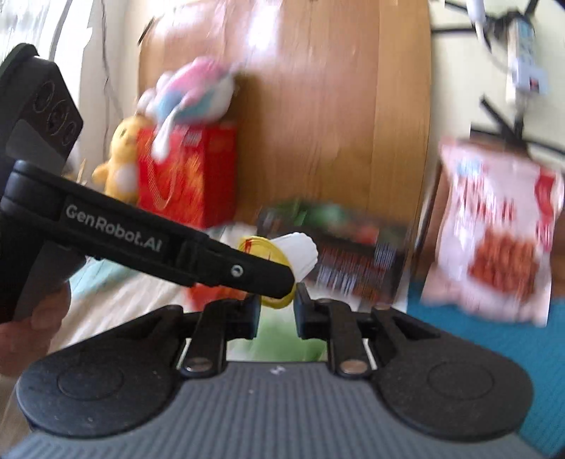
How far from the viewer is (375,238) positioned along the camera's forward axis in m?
0.289

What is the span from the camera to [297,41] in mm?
397

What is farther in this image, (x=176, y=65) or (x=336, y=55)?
(x=176, y=65)

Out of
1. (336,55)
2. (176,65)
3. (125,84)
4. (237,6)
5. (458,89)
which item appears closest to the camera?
(458,89)

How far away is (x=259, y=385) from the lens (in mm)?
51

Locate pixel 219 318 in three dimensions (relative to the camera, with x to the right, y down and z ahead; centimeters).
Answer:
(-1.8, 3.0, 8.0)

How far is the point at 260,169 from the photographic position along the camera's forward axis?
20.43 inches

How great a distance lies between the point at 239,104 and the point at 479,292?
0.532 m

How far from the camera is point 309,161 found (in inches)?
18.24

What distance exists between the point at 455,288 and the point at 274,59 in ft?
1.612

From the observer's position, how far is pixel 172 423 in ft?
0.120

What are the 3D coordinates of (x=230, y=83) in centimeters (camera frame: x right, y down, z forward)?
(-8.2, -25.4, 41.6)

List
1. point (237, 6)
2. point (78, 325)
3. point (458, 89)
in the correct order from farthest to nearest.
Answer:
point (237, 6)
point (458, 89)
point (78, 325)

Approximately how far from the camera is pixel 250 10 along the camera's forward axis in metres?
0.416

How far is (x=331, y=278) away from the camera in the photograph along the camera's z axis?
0.327m

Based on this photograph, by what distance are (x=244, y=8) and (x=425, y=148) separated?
46.6 centimetres

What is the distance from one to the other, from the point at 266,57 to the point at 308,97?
0.130 meters

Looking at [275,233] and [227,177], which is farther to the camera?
[227,177]

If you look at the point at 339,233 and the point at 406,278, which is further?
the point at 406,278

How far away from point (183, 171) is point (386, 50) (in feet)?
1.382

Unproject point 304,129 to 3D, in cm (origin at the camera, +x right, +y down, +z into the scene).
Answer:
(5.1, -17.2, 44.5)

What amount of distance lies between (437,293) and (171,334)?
338mm

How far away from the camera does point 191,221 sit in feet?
1.646
